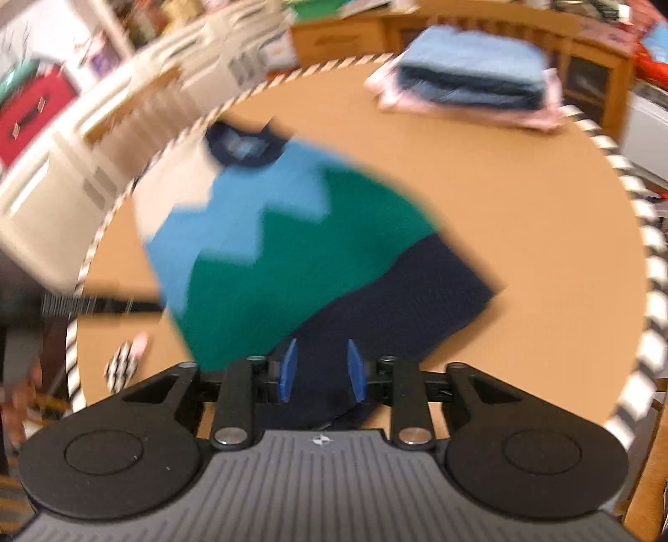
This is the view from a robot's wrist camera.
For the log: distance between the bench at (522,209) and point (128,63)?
~1.335m
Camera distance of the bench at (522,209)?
~0.281m
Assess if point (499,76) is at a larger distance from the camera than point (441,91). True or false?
False
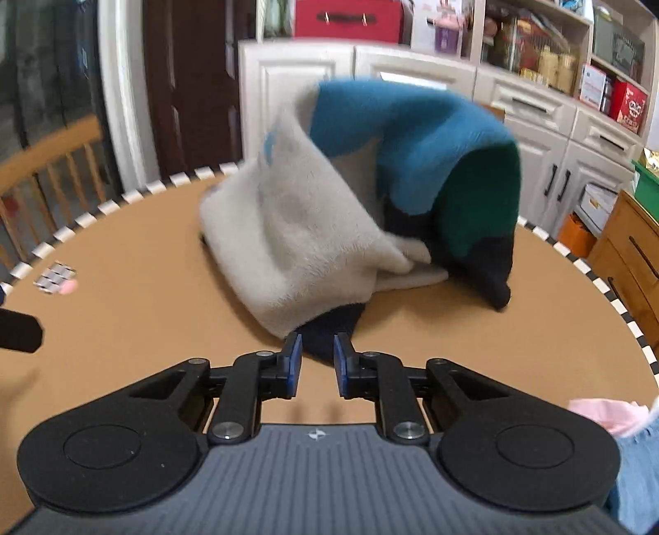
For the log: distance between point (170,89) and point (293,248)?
~1.975m
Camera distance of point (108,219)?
~0.377m
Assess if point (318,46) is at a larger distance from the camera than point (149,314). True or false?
True
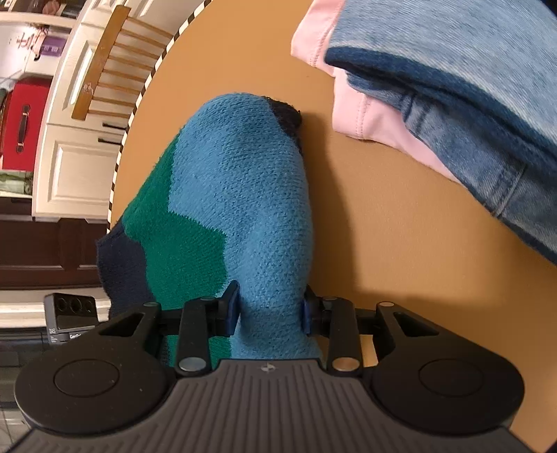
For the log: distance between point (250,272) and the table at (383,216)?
~0.074m
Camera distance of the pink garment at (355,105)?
~0.116m
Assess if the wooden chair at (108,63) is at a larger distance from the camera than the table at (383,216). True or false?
True
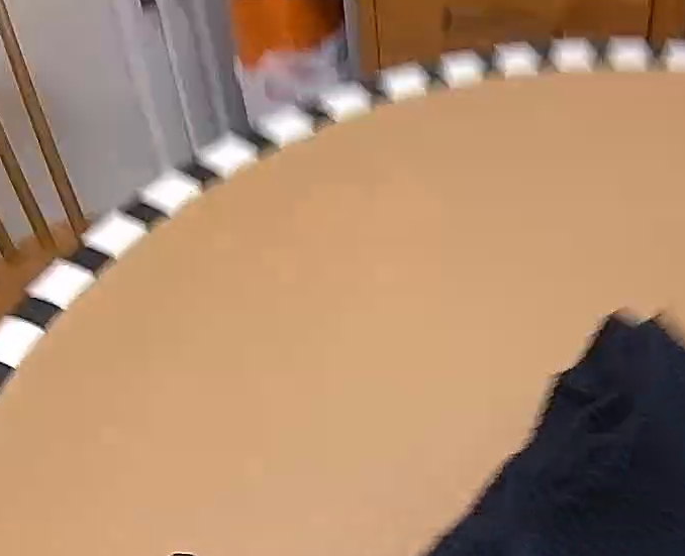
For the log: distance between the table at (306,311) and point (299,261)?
~0.037m
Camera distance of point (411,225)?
~0.406m
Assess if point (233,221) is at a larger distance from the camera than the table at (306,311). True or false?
True
